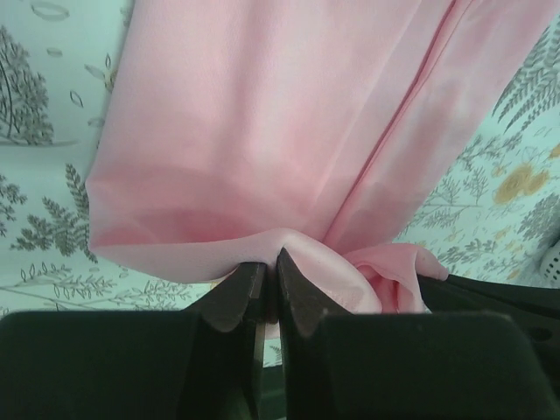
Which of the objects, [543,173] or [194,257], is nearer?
[194,257]

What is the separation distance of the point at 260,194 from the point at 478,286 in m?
0.142

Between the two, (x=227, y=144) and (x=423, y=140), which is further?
(x=423, y=140)

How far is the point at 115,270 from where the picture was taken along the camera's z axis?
20.0 cm

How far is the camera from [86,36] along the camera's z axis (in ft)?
0.435

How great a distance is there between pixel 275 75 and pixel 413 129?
10.9cm

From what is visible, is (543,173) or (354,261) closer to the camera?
(354,261)

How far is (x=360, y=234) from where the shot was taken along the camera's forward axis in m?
0.253

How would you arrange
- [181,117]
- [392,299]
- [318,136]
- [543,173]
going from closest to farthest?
[181,117] < [318,136] < [392,299] < [543,173]

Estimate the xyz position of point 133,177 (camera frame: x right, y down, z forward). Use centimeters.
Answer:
(-6.9, -1.8, 17.0)

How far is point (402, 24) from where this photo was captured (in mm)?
184

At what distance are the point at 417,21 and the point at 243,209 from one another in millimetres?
143

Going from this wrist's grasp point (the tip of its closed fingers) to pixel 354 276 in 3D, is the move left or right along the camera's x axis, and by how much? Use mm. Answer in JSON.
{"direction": "right", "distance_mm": 50}

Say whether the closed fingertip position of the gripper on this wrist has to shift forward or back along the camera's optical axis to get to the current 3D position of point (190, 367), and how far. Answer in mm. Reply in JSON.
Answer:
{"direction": "back", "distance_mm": 109}

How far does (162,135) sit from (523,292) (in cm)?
21.3

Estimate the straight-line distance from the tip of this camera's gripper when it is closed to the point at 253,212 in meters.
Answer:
0.062

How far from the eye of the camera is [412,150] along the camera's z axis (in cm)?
23.7

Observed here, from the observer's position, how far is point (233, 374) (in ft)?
0.204

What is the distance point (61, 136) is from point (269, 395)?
341mm

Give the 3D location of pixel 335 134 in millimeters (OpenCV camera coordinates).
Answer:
(38, -48, 208)

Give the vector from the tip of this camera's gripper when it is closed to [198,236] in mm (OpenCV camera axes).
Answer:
(-42, -4, 50)

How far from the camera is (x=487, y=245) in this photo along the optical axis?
39.3 cm

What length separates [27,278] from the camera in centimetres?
18.1

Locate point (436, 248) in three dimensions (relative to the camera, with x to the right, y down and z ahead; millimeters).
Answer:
(165, 36, 346)

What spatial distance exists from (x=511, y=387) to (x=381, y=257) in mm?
191

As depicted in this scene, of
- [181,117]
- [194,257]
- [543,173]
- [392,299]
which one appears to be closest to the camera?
[194,257]

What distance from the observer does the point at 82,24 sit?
0.426 ft
